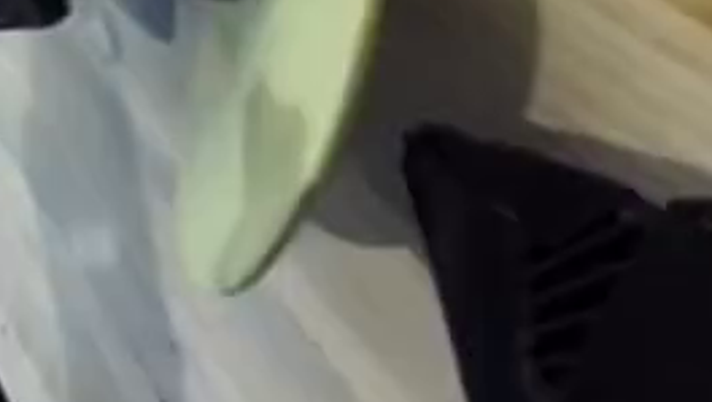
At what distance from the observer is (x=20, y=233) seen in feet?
1.48

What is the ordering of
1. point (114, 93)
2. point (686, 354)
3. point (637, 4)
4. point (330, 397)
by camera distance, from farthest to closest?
1. point (114, 93)
2. point (330, 397)
3. point (637, 4)
4. point (686, 354)

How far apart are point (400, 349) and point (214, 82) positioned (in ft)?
0.29

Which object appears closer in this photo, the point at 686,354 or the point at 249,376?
the point at 686,354

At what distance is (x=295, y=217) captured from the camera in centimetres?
18.8

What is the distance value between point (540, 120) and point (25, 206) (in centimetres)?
29.5

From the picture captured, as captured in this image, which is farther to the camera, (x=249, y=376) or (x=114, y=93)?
(x=114, y=93)

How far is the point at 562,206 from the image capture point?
187 millimetres

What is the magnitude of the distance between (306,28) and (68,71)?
19.9 cm

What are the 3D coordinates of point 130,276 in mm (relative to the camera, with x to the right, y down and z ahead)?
(-85, 29, 370)

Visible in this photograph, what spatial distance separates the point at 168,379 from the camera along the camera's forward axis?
1.185 feet

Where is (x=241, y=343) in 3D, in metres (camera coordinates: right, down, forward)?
(-0.037, 0.045, 0.318)

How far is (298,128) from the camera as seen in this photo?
19.8cm

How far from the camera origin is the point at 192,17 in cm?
30.4

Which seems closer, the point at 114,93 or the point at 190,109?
the point at 190,109

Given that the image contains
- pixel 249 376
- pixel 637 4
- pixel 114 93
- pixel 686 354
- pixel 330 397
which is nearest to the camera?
pixel 686 354

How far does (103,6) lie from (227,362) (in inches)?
5.28

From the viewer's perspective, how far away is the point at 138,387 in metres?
0.38

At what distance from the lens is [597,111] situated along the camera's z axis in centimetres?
20.2

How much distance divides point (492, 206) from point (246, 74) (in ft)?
0.28

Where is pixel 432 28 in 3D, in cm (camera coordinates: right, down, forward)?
(1.7, -4.0, 22.9)

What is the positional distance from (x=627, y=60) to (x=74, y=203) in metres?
0.26

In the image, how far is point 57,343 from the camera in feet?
1.43
